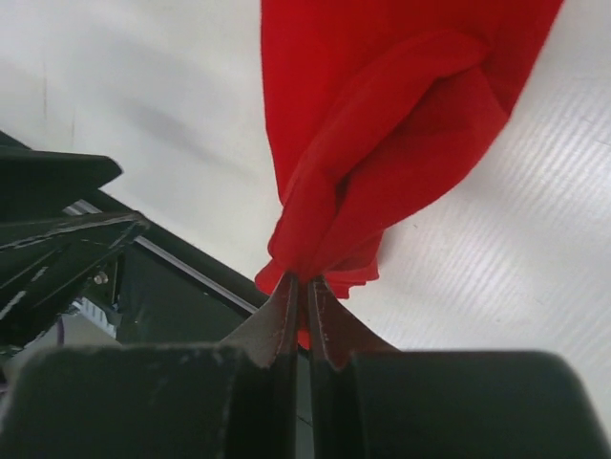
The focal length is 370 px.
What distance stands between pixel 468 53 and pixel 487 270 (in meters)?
0.125

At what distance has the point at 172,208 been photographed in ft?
1.071

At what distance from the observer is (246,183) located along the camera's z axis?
0.939 ft

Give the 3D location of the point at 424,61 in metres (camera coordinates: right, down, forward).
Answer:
(0.056, -0.081, 0.183)

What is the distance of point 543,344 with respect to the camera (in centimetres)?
23.2

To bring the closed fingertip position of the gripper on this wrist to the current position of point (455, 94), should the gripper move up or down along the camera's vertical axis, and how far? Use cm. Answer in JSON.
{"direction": "up", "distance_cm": 8.5}

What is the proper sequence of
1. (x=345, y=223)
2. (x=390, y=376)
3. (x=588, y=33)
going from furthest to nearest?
(x=588, y=33)
(x=345, y=223)
(x=390, y=376)

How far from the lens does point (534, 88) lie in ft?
0.642

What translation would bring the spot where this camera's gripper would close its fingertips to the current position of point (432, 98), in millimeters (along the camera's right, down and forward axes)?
(63, -82, 39)

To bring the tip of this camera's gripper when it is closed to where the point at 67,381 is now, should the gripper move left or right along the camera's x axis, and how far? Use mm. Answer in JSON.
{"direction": "left", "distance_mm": 20}

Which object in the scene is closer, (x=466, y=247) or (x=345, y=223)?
(x=345, y=223)

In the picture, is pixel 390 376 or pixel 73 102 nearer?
pixel 390 376

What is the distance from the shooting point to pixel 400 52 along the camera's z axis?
0.638 feet

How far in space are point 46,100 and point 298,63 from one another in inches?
10.64

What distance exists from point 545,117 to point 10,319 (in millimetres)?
277

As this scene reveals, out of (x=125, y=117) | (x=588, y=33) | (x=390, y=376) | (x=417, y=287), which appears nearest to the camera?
(x=390, y=376)

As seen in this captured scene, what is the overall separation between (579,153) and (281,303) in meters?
0.184

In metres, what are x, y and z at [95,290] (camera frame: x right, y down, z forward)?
(-0.223, 0.064, 0.390)

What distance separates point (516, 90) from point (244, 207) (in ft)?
0.637

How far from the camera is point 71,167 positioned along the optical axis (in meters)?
0.196

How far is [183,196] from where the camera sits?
317 millimetres

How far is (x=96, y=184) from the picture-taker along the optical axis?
8.31 inches

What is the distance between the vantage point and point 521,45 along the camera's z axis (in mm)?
189

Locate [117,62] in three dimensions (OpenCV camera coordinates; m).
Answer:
(-0.156, -0.135, 0.304)

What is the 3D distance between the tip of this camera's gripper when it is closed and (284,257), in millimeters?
13

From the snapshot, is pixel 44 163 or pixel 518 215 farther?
pixel 518 215

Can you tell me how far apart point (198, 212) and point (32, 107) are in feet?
0.690
